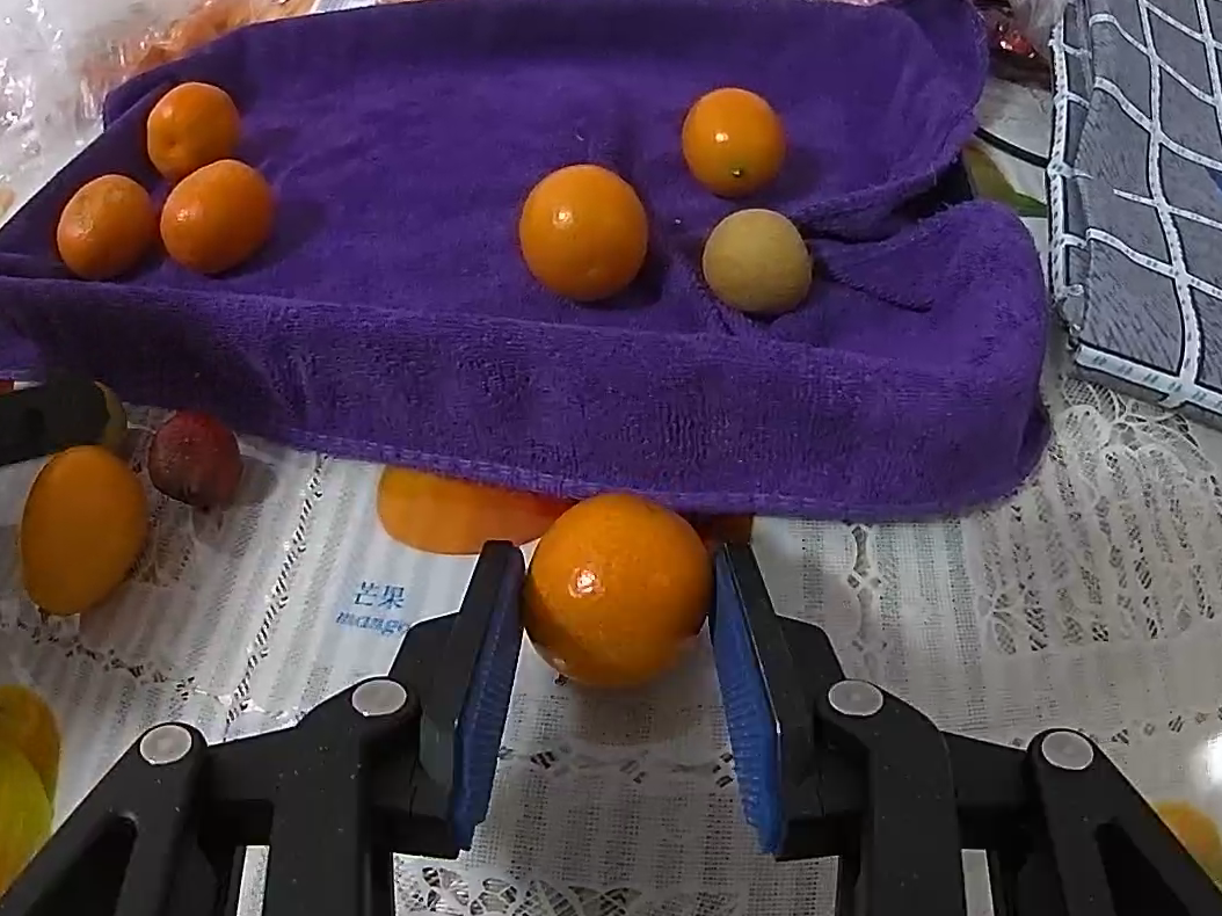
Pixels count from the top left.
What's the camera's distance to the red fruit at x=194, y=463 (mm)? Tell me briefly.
Approximately 143 mm.
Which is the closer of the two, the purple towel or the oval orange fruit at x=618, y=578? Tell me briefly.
The oval orange fruit is nearer.
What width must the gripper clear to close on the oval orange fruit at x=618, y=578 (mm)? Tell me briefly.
Roughly 28 mm.
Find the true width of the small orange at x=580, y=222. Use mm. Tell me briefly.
32 mm or so.
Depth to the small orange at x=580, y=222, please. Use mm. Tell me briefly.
I'd estimate 168 mm.
